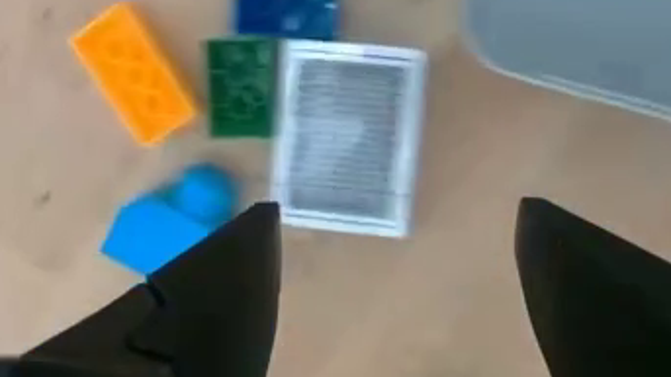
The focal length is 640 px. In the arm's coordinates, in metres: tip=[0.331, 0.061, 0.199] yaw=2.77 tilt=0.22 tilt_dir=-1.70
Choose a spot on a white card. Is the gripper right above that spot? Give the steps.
White card: pixel (347, 131)
Spot straight below the gripper: (382, 95)
Offset right in the picture ≈ -0.016 m
Offset up in the picture ≈ -0.018 m
Picture right, in the arm's axes = (cos(yaw), sin(yaw)) = (cos(2.77), sin(2.77)) = (-0.932, 0.363)
Picture up, in the arm's axes = (-sin(yaw), cos(yaw)) = (-0.363, -0.932)
Move = offset right × picture right + offset up × picture up = -0.016 × (-0.932, 0.363) + (-0.018) × (-0.363, -0.932) = (0.021, 0.011) m
New position = tip + move = (0.331, 0.061) + (0.021, 0.011) = (0.352, 0.072) m
Length of the move = √(0.021² + 0.011²) = 0.024 m
Lined up (within 0.02 m)? 0.024 ≥ 0.02, so no
